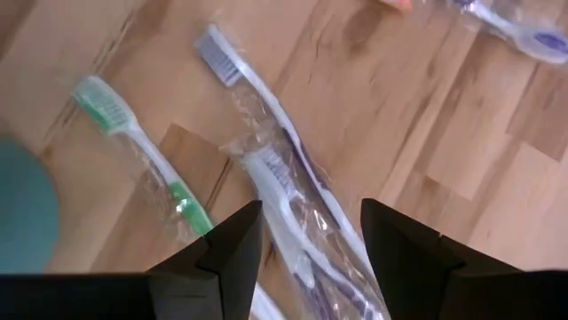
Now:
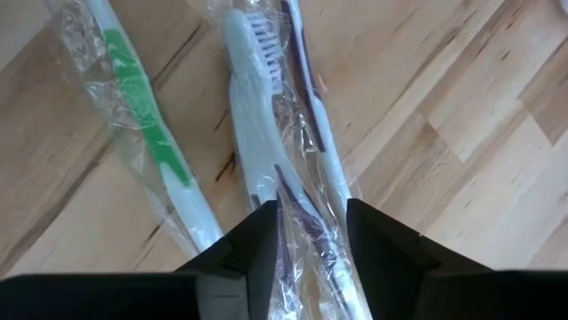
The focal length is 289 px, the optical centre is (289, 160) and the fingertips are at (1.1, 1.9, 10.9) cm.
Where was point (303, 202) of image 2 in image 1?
[334, 272]
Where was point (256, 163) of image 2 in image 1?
[290, 250]
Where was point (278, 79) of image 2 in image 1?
[290, 189]
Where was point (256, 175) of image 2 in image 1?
[292, 259]
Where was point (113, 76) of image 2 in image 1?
[180, 214]
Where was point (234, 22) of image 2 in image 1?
[251, 161]
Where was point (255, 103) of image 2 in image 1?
[278, 212]
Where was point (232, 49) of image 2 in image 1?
[253, 177]
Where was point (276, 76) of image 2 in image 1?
[288, 187]
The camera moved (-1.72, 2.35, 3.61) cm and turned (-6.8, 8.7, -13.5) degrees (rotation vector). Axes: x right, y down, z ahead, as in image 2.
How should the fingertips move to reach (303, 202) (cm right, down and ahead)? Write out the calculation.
Match in image 1: (334, 272)
Lens distortion: small
With the camera's turn undone = (334, 272) rotated by (6.8, -8.7, 13.5) degrees = (267, 236)
Disparity in x = 267 - 303 = -36 px
Pixels from centre = 267 - 289 = -22 px
Depth = (focal length · move right - pixels from centre · move ahead) / disparity = (289 · (-1.72) - (-22) · 3.61) / (-36) = (-497.08 - (-79.42)) / (-36) = -417.66 / (-36) = 11.6 cm
Right of the camera = (x - centre x) · depth / focal length = (303 - 289) · 11.6 / 289 = 0.6 cm
Down from the camera = (y - centre y) · depth / focal length = (202 - 160) · 11.6 / 289 = 1.7 cm
Offset = (right, down, depth) - fingertips = (0.6, 1.7, 11.6) - (1.1, 1.9, 10.9) = (-0.5, -0.2, 0.7) cm
Would the fingertips close on that exact spot? maybe
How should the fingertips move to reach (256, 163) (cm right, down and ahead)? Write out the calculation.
Match in image 1: (290, 250)
Lens distortion: small
With the camera's turn undone = (290, 250) rotated by (6.8, -8.7, 13.5) degrees = (230, 208)
Disparity in y = 208 - 163 = 45 px
Pixels from centre = 208 - 160 = 48 px
Depth = (focal length · move down - pixels from centre · move ahead) / disparity = (289 · 2.35 - 48 · 3.61) / 45 = (679.15 - 173.28) / 45 = 505.87 / 45 = 11.2 cm
Right of the camera = (x - centre x) · depth / focal length = (256 - 289) · 11.2 / 289 = -1.3 cm
Down from the camera = (y - centre y) · depth / focal length = (163 - 160) · 11.2 / 289 = 0.1 cm
Offset = (right, down, depth) - fingertips = (-1.3, 0.1, 11.2) - (1.1, 1.9, 10.9) = (-2.4, -1.8, 0.3) cm
Would the fingertips close on that exact spot? maybe
